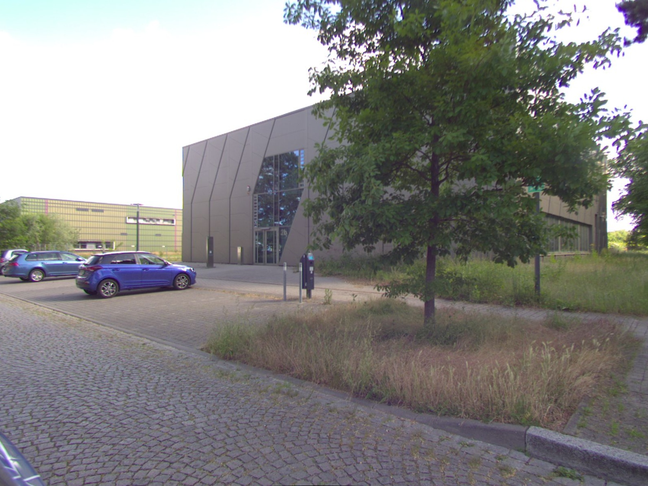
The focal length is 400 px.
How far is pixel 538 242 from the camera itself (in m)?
6.21

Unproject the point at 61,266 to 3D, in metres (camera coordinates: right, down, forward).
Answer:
(-13.30, 1.15, 20.30)

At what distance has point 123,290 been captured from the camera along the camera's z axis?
13.6 m

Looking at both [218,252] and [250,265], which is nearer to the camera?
[250,265]

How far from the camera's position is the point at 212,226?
105 ft

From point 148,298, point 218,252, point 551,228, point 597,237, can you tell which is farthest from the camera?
point 597,237

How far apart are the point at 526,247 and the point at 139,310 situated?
9.32 metres

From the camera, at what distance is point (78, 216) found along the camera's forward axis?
77144 mm

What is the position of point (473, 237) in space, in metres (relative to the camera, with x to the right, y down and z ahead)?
(2.29, -0.08, 6.20)

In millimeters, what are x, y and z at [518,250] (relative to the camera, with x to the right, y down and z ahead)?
(3150, 118, 6592)

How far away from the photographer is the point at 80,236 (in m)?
77.4

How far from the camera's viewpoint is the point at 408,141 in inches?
193

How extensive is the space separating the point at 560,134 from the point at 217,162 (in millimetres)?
29611

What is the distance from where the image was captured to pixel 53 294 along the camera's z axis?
14668 mm

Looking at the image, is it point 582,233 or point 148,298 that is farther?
point 148,298

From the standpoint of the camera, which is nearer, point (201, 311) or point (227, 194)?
point (201, 311)

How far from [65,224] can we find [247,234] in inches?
1972

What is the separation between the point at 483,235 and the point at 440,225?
0.72m

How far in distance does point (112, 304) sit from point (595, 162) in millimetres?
12067

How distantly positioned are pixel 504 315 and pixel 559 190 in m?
3.42

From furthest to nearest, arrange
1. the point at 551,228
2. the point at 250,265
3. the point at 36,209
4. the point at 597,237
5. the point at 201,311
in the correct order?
the point at 36,209
the point at 597,237
the point at 250,265
the point at 201,311
the point at 551,228

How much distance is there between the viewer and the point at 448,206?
17.6ft

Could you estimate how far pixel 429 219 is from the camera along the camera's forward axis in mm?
5341
